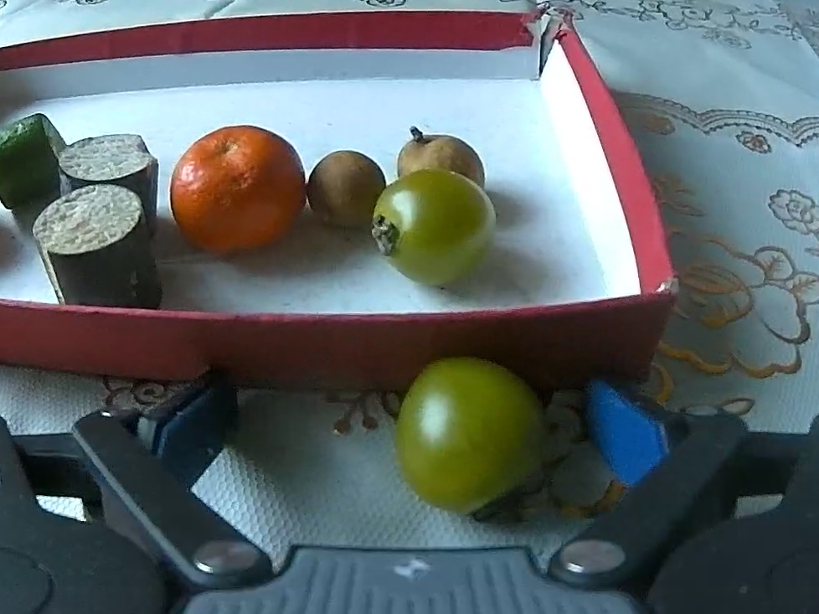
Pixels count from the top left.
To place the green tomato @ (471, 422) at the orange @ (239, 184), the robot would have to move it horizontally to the left in the image.
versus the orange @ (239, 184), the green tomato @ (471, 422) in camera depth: closer
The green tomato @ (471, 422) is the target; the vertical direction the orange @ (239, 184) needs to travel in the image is down.
